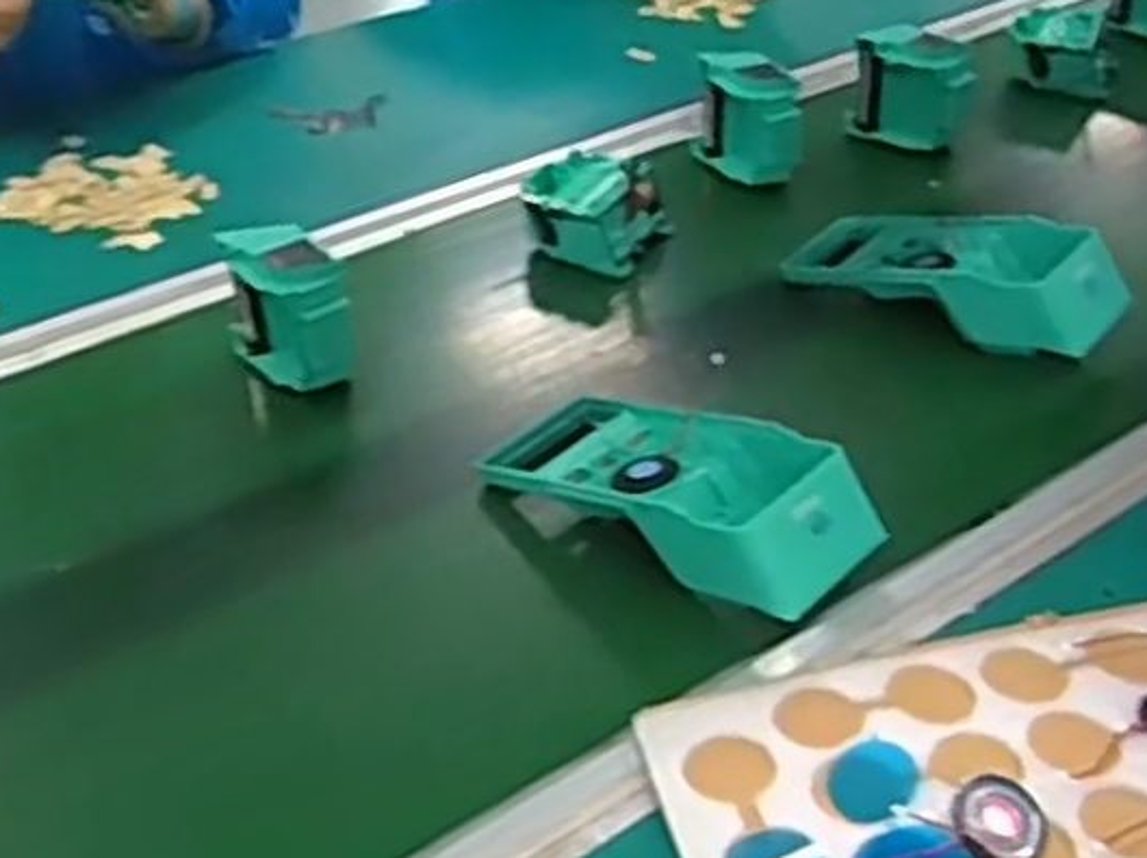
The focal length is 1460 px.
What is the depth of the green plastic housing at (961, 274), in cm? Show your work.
Opposite edges: (781, 267), (1131, 295)
True size ≈ 20.0 cm
Size in pixels = √((1131 - 781)² + (295 - 267)²) = 351 px
Distance = focal length × true size / size in pixels = 1460 × 20.0 / 351 = 83.2 cm
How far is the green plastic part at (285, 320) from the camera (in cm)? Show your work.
Opposite edges: (272, 225), (304, 394)
True size ≈ 9.0 cm
Size in pixels = √((304 - 272)² + (394 - 225)²) = 172 px
Distance = focal length × true size / size in pixels = 1460 × 9.0 / 172 = 76.4 cm
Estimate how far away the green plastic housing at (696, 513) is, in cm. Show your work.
Opposite edges: (519, 433), (869, 556)
True size ≈ 17.1 cm
Size in pixels = √((869 - 519)² + (556 - 433)²) = 371 px
Distance = focal length × true size / size in pixels = 1460 × 17.1 / 371 = 67.3 cm
